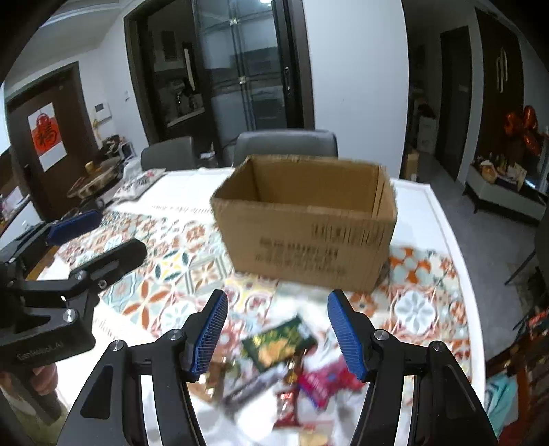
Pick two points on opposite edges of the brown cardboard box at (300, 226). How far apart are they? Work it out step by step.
Real span ≈ 20.3 cm
Edges: (293, 280), (310, 157)
Span in pixels = √((310 - 293)² + (280 - 157)²) = 124 px
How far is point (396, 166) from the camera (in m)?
1.22
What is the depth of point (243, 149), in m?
0.72
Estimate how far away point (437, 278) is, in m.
0.30
